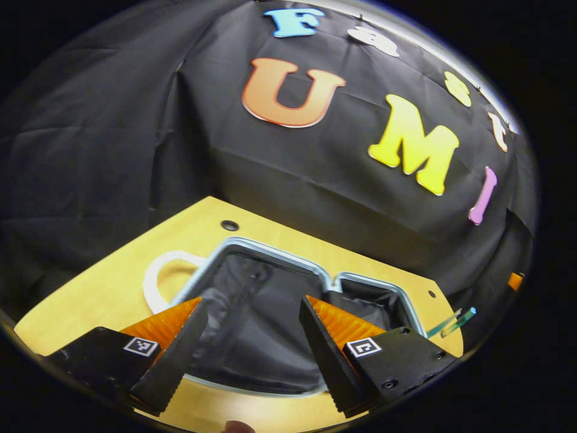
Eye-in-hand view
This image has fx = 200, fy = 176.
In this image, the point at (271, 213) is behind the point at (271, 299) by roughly 37 cm.
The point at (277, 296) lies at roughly 28 cm from the camera.
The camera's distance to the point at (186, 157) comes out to 57 cm.
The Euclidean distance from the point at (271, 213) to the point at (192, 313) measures 54 cm.
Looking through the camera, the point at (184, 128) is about 53 cm away.
